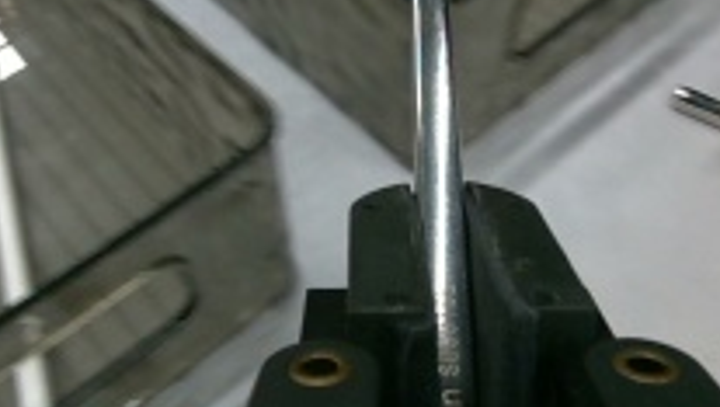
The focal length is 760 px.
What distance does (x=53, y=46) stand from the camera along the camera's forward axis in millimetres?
288

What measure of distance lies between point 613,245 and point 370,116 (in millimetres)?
88

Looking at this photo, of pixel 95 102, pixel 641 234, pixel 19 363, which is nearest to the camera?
pixel 19 363

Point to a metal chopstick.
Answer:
(433, 126)

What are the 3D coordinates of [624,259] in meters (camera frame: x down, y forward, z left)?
(0.017, 0.232, -0.082)

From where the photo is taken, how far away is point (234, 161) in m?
0.164

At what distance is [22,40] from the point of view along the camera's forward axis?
0.957 ft

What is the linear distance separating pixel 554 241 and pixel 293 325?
145 mm

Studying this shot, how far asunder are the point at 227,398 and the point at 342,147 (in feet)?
0.305

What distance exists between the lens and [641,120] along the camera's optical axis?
0.262m

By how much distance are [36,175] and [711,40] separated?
249 mm

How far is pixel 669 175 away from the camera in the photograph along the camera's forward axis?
0.815 feet

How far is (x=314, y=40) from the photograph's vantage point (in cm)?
25.1

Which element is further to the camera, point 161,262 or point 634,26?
point 634,26

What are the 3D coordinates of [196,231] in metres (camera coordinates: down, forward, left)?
(0.006, 0.170, 0.036)

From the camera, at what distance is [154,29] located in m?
0.201

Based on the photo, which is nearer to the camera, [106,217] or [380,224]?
[380,224]

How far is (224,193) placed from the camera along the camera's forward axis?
168 mm
